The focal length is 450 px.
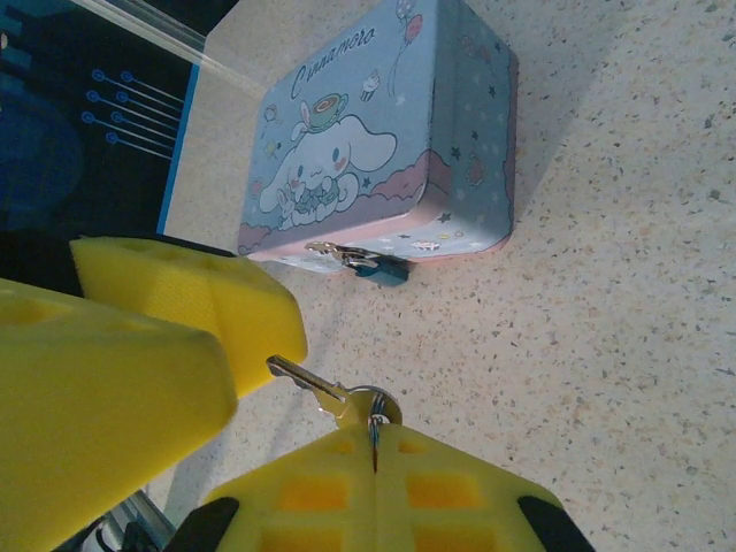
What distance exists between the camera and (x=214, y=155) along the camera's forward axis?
24.15 inches

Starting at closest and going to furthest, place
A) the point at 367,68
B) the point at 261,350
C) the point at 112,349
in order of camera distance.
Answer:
the point at 112,349
the point at 261,350
the point at 367,68

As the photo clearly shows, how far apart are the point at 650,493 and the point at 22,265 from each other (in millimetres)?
222

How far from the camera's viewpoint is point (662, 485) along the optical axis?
0.17m

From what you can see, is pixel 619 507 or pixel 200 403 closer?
pixel 200 403

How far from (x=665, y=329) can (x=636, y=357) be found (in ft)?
0.05

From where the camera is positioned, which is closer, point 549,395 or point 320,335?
point 549,395

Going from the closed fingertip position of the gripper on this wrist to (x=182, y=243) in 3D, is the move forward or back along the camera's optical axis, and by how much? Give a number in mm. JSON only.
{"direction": "forward", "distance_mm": 35}

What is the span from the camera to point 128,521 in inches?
21.73

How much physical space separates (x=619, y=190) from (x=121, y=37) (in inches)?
33.46

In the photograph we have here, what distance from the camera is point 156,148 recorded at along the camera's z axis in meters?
0.79

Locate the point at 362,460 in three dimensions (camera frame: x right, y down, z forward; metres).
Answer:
(-0.001, 0.030, 0.075)

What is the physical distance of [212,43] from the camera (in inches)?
29.26

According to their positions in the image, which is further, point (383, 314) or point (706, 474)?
point (383, 314)

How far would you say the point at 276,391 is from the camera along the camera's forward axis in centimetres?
37.8

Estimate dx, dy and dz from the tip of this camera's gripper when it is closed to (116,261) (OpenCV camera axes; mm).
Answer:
(-61, -39, 13)

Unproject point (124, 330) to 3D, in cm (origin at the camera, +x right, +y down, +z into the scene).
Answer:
(-3.5, 0.7, 6.5)

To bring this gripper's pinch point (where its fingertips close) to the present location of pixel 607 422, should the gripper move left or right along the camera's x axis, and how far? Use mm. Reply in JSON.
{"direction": "right", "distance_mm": 98}

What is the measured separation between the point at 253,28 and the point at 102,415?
668mm

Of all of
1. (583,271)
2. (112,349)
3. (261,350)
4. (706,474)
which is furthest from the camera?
(583,271)

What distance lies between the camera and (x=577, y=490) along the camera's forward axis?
0.625ft

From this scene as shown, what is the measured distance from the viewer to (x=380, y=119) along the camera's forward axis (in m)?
0.22

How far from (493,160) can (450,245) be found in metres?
0.05

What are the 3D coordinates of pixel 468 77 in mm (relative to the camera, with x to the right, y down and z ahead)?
(49, -100, 221)

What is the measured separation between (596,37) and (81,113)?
77.1 centimetres

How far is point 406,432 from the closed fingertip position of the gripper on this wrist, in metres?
0.01

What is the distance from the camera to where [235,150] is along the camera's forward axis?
1.849 ft
